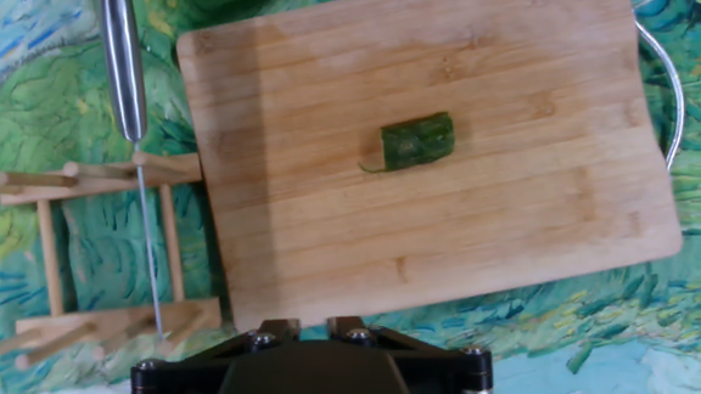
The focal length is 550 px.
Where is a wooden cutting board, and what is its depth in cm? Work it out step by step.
Position in the image: (499, 45)
Opposite edges: (208, 189), (644, 98)
Size in the image = √((644 - 208)² + (189 - 98)²) = 445 px
Physical size ≈ 32.9 cm
Distance from the camera = focal length · physical size / size in the image = 550 · 32.9 / 445 = 40.7 cm
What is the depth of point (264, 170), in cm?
41.5
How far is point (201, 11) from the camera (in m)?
0.42
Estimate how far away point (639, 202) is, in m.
0.40
